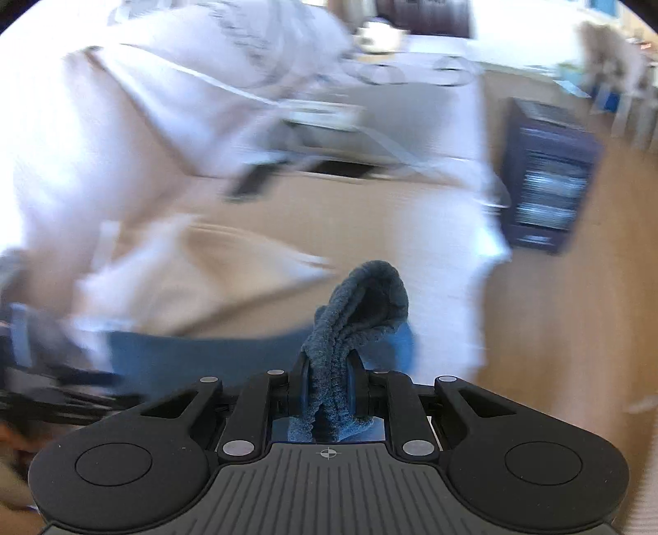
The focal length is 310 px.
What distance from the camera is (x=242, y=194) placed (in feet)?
1.765

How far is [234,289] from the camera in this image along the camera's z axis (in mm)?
376

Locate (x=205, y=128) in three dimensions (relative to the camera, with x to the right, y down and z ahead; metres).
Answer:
(-0.318, -0.396, 0.657)

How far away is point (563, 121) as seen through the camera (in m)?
0.531

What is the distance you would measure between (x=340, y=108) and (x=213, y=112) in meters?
0.384

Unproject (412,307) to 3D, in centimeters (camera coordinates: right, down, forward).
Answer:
(9.1, 2.4, 33.7)

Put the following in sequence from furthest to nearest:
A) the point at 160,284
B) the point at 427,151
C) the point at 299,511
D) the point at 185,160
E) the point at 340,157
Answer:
the point at 185,160, the point at 340,157, the point at 427,151, the point at 160,284, the point at 299,511

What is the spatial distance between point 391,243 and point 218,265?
0.745 ft

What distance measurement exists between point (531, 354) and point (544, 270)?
30.3cm

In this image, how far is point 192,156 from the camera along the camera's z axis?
65.9 cm

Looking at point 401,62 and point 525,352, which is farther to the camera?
point 401,62

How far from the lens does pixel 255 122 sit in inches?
29.03

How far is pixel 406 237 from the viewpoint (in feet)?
1.274

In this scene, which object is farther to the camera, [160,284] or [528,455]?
[160,284]

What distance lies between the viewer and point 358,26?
115.5cm

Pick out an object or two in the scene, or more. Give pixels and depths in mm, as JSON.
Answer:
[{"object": "dark heater", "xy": [547, 181], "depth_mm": 629}, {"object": "wood floor", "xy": [576, 309], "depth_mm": 690}]

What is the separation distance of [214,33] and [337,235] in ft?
2.733

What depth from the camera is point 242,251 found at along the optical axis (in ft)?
1.278
